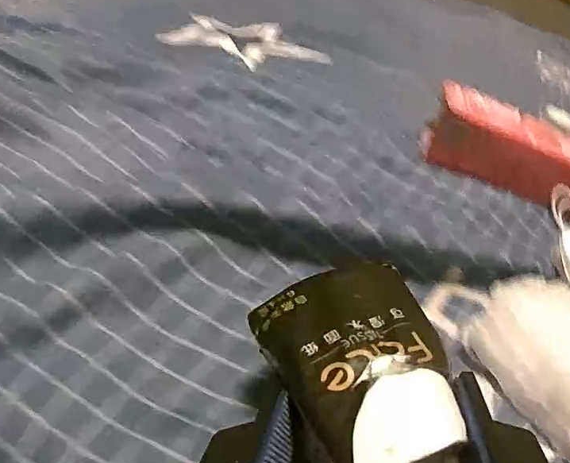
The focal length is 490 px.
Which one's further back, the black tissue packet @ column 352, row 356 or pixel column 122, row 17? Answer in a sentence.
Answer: Between the black tissue packet @ column 352, row 356 and pixel column 122, row 17, the object deeper in the scene is pixel column 122, row 17.
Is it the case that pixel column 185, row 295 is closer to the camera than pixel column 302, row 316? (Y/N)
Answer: N
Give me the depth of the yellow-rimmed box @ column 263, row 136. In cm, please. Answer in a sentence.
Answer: This photo doesn't show any yellow-rimmed box.
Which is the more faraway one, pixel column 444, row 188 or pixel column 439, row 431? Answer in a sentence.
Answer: Comparing pixel column 439, row 431 and pixel column 444, row 188, the more distant object is pixel column 444, row 188.
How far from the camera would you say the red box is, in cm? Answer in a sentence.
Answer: The distance between the camera and the red box comes out to 26.4 centimeters.
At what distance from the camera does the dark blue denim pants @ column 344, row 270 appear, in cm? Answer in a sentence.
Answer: I don't see any dark blue denim pants in this image.
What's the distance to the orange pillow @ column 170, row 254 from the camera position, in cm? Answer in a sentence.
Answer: I can't spot any orange pillow.
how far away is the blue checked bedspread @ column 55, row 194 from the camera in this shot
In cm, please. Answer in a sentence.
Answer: Seen from the camera, the blue checked bedspread @ column 55, row 194 lies at a depth of 17.0 centimeters.
